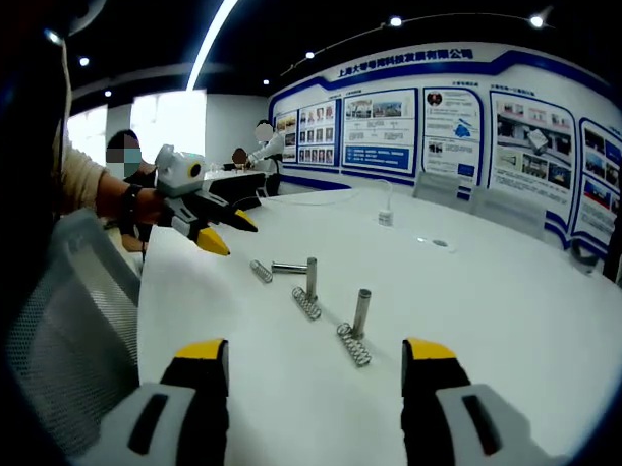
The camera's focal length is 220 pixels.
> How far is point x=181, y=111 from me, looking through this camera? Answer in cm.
315.4 cm.
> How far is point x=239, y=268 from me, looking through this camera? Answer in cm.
33.6 cm.
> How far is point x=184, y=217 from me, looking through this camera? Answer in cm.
25.3 cm.
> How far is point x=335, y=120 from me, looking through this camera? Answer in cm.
282.1 cm.
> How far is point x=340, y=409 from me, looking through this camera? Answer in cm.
12.3 cm.
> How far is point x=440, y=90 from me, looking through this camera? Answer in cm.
152.2 cm.
